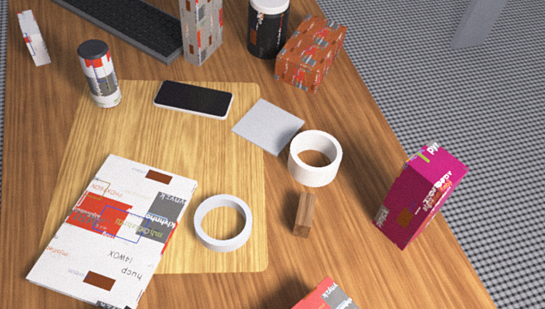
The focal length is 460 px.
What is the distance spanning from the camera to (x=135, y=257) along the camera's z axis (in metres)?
0.71

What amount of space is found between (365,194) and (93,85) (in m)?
0.54

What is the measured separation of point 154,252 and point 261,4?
523mm

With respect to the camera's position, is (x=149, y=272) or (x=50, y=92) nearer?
(x=149, y=272)

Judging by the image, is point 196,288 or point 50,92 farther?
point 50,92

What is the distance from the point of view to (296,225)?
73.5 cm

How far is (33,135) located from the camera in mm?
846

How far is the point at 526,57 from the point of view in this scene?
2.56 meters

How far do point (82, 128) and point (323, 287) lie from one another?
53.9 cm

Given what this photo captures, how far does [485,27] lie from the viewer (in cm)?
247.5

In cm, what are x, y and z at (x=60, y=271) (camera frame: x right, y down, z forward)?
(-31.8, 17.5, 68.3)

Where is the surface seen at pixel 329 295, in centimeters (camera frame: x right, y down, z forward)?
(7.9, 19.5, 63.0)

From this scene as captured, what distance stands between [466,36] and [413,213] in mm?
2119

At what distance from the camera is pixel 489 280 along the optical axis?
174.1cm

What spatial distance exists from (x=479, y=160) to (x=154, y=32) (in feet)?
5.40

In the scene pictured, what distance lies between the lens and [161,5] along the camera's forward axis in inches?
43.49

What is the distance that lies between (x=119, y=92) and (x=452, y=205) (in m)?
1.53

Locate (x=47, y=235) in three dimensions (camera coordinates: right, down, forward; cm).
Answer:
(-36.0, 13.0, 72.9)

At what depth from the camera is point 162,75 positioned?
3.164 feet

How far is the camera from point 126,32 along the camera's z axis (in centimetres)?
101.0

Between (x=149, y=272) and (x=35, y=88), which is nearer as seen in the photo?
(x=149, y=272)
